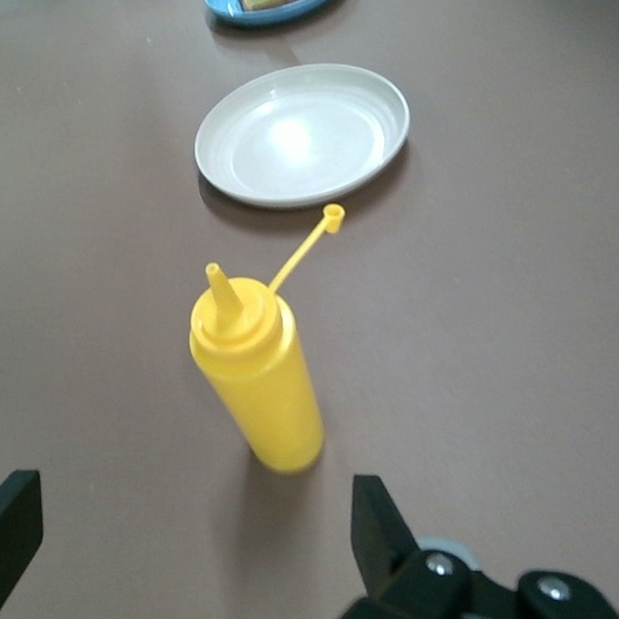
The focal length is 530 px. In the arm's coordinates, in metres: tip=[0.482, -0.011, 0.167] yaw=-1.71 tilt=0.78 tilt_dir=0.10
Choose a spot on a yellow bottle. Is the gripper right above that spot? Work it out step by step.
Yellow bottle: pixel (266, 394)
Spot straight below the gripper: (288, 571)
Gap right in the picture: about 0.013 m, ignoring height (the point only appears left of the landing spot because of the viewpoint)
Gap up in the picture: about 0.054 m
Picture right, in the arm's axes = (cos(yaw), sin(yaw)) = (cos(-1.71), sin(-1.71)) = (-0.139, -0.990)
Picture up, in the arm's axes = (-sin(yaw), cos(yaw)) = (0.990, -0.139)
Move = gap right * picture right + gap up * picture up = 0.013 * (-0.139, -0.990) + 0.054 * (0.990, -0.139) = (0.052, -0.020) m
New position = tip + move = (0.482, -0.011) + (0.052, -0.020) = (0.534, -0.031) m
Length of the move = sqrt(0.052^2 + (-0.020)^2) = 0.056 m
Lined up (within 0.02 m)? 0.056 >= 0.02, so no
